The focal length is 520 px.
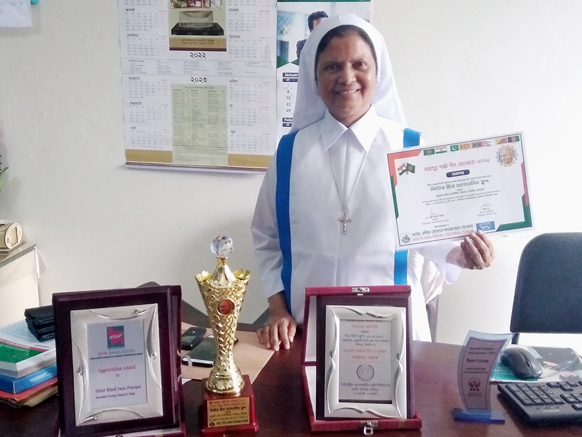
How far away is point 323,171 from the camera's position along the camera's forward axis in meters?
1.51

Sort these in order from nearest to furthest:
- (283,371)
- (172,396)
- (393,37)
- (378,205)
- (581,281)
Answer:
(172,396) < (283,371) < (378,205) < (581,281) < (393,37)

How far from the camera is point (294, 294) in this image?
4.99 feet

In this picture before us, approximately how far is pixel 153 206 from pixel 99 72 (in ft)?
2.18

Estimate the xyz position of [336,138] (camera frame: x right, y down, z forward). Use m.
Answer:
(0.13, -0.23, 1.50)

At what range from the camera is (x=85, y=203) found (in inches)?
101

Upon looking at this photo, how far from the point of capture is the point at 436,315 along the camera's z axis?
2.05 m

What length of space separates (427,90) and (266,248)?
101cm

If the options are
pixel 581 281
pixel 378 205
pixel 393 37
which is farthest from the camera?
pixel 393 37

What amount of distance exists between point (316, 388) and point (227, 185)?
1514 millimetres

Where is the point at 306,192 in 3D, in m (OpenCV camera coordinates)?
(0.05, -0.07, 1.52)

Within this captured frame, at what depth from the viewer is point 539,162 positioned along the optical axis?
213 cm

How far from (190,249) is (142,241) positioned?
0.25m

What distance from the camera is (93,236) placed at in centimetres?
260

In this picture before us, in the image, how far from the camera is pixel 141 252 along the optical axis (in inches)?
101

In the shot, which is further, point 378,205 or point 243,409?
point 378,205

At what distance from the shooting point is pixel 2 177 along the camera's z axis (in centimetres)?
257

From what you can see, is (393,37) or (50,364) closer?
(50,364)

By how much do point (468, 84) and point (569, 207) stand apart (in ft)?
2.17

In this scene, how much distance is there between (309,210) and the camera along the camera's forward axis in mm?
1503

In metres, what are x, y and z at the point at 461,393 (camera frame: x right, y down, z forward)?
(0.34, 0.35, 1.04)

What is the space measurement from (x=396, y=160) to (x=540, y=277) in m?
0.82

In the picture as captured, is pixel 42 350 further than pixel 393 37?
No
